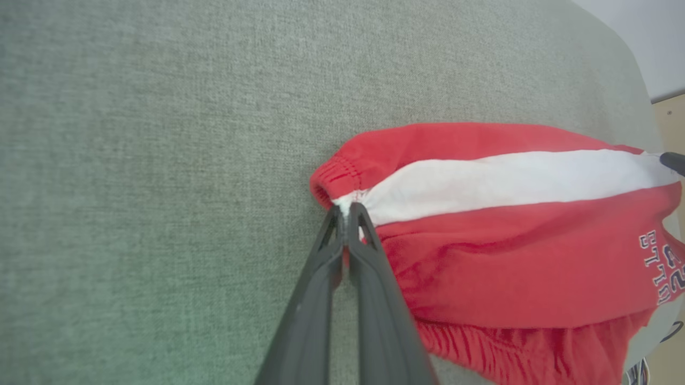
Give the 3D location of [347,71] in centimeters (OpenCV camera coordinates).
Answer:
(0.1, -6.7, 13.2)

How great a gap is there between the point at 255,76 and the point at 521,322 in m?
0.18

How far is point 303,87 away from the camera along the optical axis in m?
0.12

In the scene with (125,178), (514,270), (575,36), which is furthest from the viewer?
(575,36)

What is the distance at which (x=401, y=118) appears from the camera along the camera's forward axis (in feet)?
0.47

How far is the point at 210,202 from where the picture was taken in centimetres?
9.8

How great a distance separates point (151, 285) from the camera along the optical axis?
0.09 meters

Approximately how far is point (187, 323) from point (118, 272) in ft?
0.09

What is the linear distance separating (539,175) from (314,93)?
0.17 m

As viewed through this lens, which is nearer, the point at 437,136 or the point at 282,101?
the point at 282,101

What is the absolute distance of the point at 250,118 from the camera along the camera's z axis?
4.24 inches

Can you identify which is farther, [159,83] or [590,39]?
[590,39]

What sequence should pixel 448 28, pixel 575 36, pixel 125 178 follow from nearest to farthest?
pixel 125 178, pixel 448 28, pixel 575 36

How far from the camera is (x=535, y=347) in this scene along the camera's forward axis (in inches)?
5.91

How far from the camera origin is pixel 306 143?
0.12m

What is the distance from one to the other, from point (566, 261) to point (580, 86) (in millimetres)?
211

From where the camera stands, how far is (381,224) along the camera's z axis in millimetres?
124

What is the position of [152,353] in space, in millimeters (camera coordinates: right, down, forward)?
(-66, 51, 86)

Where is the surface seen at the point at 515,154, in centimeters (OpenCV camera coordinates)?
(11.6, -3.4, 17.5)

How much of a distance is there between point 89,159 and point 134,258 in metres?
0.04

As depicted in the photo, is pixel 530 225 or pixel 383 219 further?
pixel 530 225

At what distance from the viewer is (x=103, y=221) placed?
0.08m

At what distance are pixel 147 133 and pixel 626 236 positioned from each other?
0.31 metres
